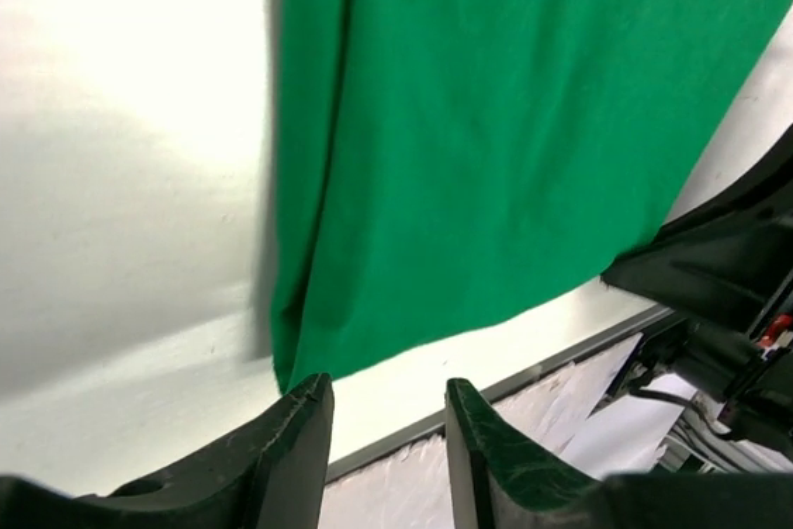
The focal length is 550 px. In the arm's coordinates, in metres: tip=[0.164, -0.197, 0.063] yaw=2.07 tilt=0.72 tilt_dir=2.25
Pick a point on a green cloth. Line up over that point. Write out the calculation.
Green cloth: at (484, 138)
Where the gripper would land: (320, 325)
Gap right in the picture ≈ 0.066 m
Gap up in the picture ≈ 0.039 m
Picture right, in the arm's axes = (cos(yaw), sin(yaw)) = (cos(2.07), sin(2.07)) = (-0.479, 0.878)
Picture up, in the arm's axes = (-sin(yaw), cos(yaw)) = (-0.878, -0.479)
Move = gap right × picture right + gap up × picture up = 0.066 × (-0.479, 0.878) + 0.039 × (-0.878, -0.479) = (-0.066, 0.039) m
Target = tip + move = (0.164, -0.197) + (-0.066, 0.039) = (0.098, -0.158) m
Distance to move = √((-0.066)² + 0.039²) = 0.077 m
Lined up before the move (within 0.02 m)? 0.077 ≥ 0.02, so no
